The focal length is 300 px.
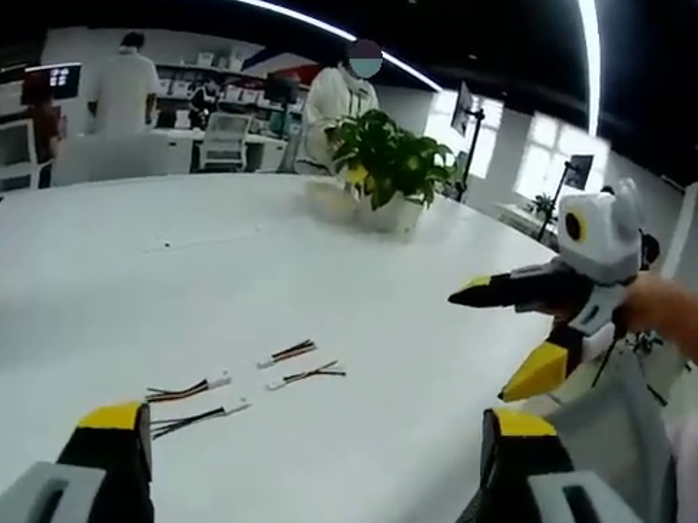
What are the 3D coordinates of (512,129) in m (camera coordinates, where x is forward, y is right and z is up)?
(4.441, 2.944, 2.328)

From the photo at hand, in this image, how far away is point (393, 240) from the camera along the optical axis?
81.1 cm

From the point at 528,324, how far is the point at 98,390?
71.7 centimetres

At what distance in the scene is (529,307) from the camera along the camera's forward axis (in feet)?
0.732

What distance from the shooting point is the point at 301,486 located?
194 millimetres

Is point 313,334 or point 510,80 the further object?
point 510,80

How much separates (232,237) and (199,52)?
5.801 meters

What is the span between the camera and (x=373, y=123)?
2.456 ft

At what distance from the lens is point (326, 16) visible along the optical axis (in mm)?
3590

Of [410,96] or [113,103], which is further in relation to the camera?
[410,96]

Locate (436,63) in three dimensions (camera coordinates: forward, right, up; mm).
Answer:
(4599, 1706, 3669)

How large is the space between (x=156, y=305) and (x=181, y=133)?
3153 mm

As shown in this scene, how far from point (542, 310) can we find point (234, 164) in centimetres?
339.3

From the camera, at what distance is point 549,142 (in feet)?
13.260

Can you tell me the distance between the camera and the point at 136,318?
30.1 cm

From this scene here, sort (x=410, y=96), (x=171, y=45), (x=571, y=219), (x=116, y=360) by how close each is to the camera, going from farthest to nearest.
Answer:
(x=410, y=96) → (x=171, y=45) → (x=116, y=360) → (x=571, y=219)

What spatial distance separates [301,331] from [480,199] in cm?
535.2

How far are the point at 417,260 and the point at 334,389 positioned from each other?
1.548ft

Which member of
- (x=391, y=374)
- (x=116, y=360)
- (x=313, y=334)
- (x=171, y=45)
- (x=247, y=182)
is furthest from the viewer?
(x=171, y=45)

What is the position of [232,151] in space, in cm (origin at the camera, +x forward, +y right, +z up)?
(300.4, -125.8, 122.7)

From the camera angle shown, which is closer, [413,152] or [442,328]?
[442,328]

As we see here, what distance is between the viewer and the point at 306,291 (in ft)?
1.533

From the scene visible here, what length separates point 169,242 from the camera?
19.36 inches
